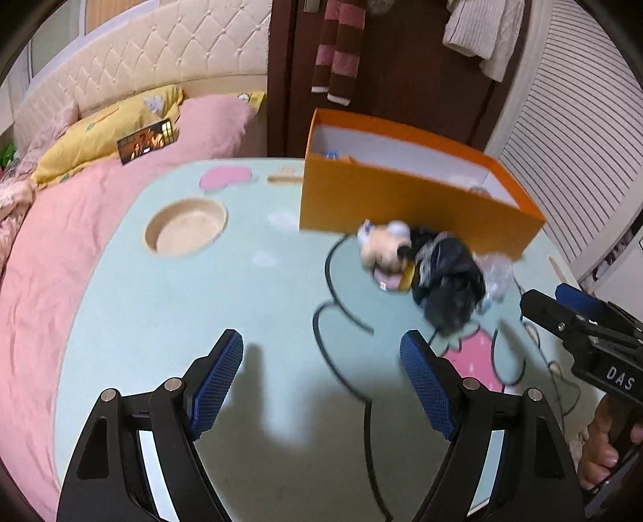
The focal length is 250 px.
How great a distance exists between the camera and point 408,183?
0.505 ft

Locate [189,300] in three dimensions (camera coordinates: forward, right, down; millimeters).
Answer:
(143, -85, 19)

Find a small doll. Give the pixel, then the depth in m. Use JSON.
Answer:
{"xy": [384, 247], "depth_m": 0.159}

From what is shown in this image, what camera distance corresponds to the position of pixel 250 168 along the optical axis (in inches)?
9.92

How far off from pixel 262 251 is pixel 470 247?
0.186m

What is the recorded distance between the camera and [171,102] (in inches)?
20.10

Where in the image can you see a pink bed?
(48, 241)

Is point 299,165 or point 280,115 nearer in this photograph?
point 299,165

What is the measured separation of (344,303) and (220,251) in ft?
0.320

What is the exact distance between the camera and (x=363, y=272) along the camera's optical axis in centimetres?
17.7

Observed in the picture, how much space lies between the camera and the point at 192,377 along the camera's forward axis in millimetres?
72

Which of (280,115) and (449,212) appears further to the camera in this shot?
(280,115)

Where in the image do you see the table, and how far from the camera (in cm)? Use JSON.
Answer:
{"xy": [201, 321], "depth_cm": 13.6}

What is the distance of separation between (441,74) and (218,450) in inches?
36.75

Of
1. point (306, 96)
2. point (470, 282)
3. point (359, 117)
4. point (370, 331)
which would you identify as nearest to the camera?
point (470, 282)

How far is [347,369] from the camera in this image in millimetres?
130

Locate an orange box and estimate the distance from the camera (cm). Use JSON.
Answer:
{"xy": [402, 201], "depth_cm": 16.7}

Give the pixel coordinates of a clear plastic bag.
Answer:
(496,273)

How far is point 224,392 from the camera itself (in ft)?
0.278

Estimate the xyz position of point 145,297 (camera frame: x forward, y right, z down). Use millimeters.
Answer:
(138, -120, 19)

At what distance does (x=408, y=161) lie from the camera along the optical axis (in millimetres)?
261

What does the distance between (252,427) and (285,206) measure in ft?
0.578
